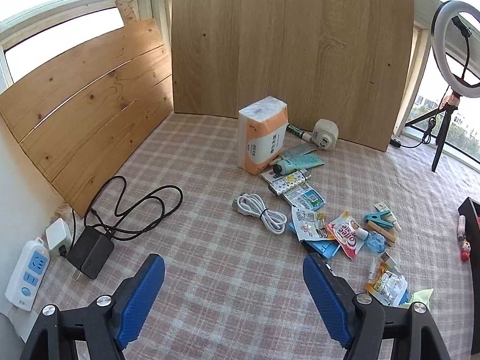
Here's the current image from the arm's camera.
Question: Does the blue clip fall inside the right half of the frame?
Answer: yes

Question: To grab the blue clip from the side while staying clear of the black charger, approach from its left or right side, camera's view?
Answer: right

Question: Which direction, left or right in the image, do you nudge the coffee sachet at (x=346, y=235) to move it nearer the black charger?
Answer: left

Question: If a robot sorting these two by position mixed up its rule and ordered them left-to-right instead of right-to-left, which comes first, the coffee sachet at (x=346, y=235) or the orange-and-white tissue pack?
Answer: the orange-and-white tissue pack

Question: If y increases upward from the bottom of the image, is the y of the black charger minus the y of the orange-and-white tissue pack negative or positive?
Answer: negative

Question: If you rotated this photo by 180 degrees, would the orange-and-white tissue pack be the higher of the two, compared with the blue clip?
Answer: no

